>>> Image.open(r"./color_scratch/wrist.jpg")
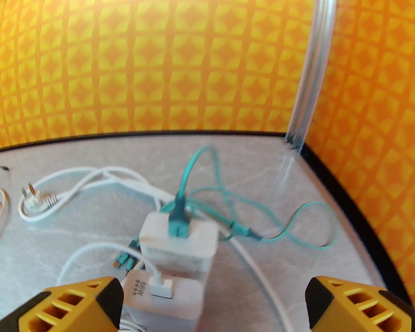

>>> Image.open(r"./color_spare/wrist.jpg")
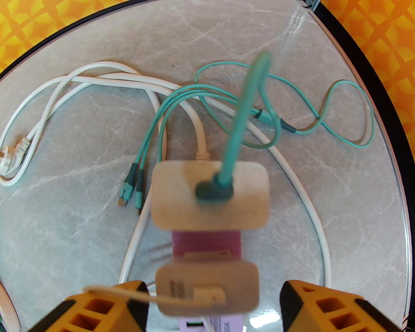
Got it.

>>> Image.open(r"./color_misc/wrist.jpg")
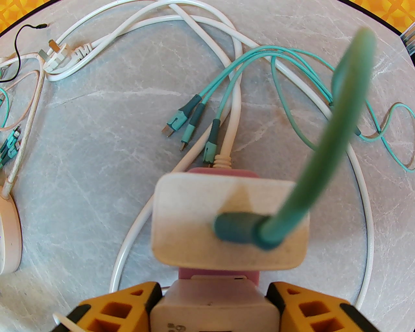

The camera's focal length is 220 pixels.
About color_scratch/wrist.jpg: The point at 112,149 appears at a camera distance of 37.9 cm.
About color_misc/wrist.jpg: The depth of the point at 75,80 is 16.6 cm.
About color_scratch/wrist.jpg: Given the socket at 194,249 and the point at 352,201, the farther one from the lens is the point at 352,201.
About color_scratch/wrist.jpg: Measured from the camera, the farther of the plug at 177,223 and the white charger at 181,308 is the plug.
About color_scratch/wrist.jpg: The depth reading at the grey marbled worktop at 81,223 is 24.1 cm.
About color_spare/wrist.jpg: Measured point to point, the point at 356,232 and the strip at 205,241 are 17.4 cm apart.
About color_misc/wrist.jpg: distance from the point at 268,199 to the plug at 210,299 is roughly 4.2 cm
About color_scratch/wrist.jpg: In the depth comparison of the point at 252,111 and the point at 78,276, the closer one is the point at 78,276.
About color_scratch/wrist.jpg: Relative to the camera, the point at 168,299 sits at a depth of 11.2 cm.
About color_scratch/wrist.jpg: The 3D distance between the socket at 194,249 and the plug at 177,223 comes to 2.1 cm.
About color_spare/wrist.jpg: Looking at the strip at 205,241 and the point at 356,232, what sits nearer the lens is the strip at 205,241.
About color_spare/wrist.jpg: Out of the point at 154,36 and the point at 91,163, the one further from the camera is the point at 154,36.
